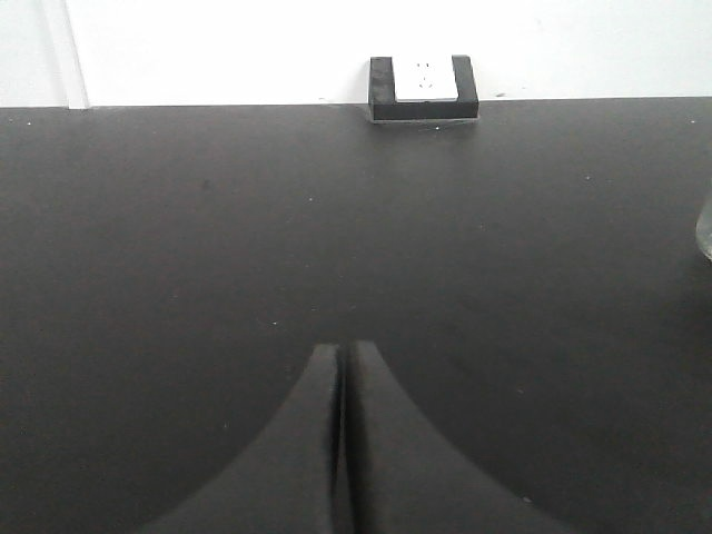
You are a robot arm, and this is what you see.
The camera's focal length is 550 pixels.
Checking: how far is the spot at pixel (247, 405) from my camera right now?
0.306 metres
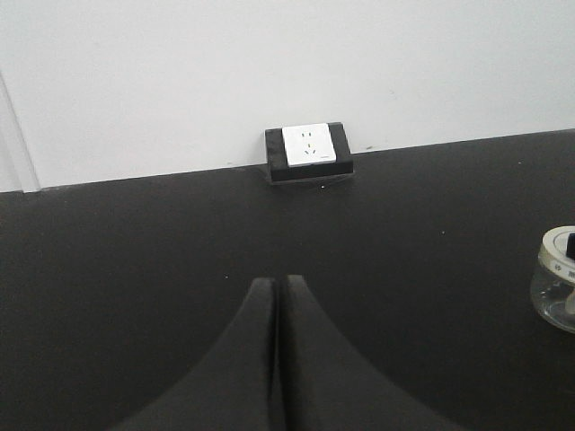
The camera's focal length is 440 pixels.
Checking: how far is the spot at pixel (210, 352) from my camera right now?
0.078 metres
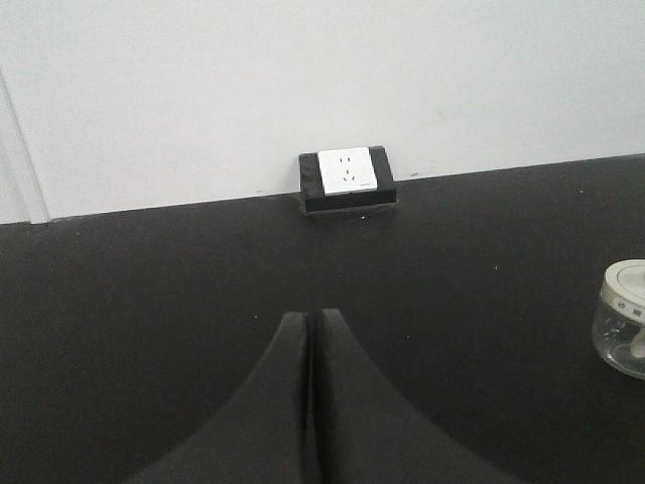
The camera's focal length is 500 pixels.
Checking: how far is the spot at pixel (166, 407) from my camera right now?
0.436 metres
